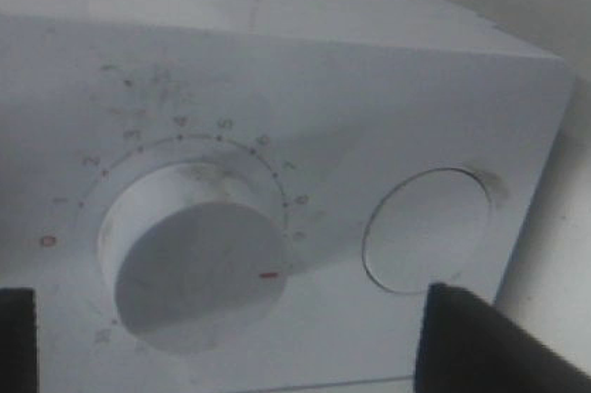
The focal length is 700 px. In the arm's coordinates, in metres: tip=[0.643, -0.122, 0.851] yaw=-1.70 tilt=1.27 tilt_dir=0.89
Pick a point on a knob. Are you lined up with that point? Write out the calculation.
Knob: at (191, 246)
Going straight down, the gripper lands: right of the picture
Offset right in the picture ≈ -0.019 m
Offset up in the picture ≈ 0.016 m
Picture right, in the arm's axes = (cos(yaw), sin(yaw)) = (cos(-1.70), sin(-1.70)) = (-0.129, -0.992)
Picture up, in the arm's axes = (-sin(yaw), cos(yaw)) = (0.992, -0.129)
Move = offset right × picture right + offset up × picture up = -0.019 × (-0.129, -0.992) + 0.016 × (0.992, -0.129) = (0.018, 0.017) m
New position = tip + move = (0.643, -0.122) + (0.018, 0.017) = (0.661, -0.105) m
Length of the move = √(0.018² + 0.017²) = 0.025 m
Lined up (within 0.02 m)? 0.025 ≥ 0.02, so no
